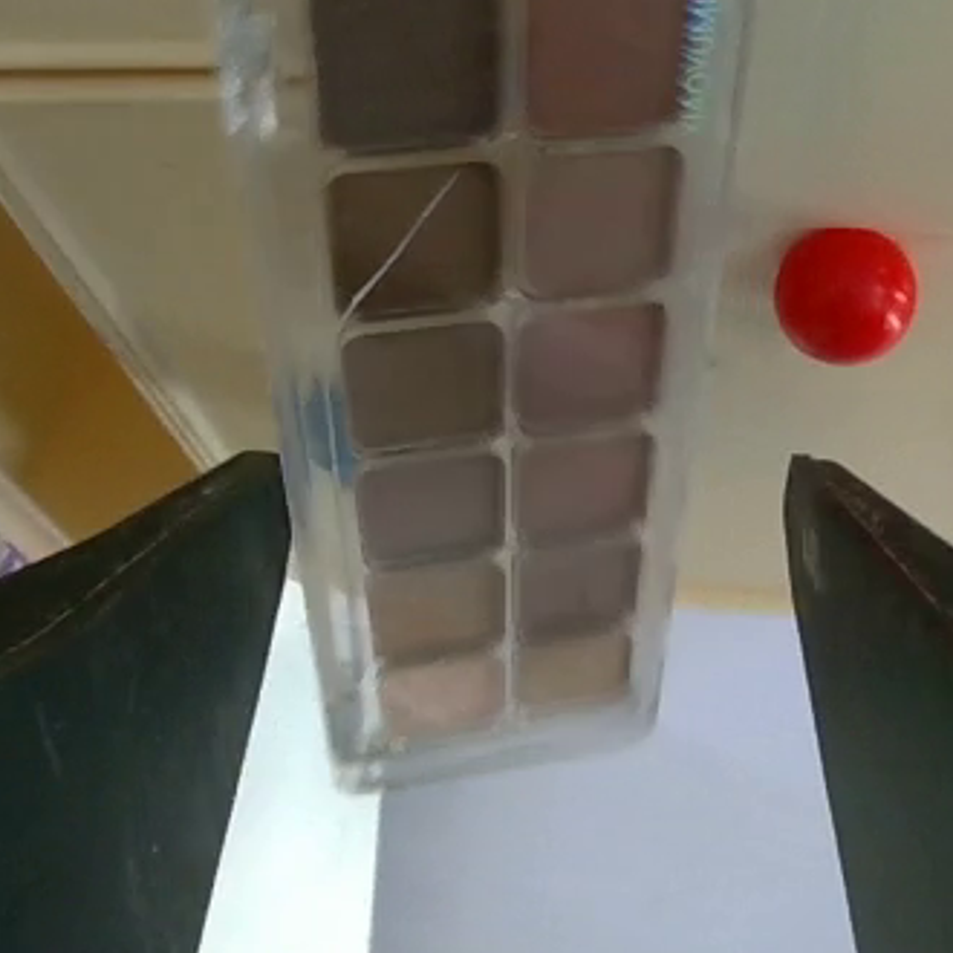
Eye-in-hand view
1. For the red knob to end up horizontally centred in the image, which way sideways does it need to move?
Left
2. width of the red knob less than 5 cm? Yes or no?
Yes
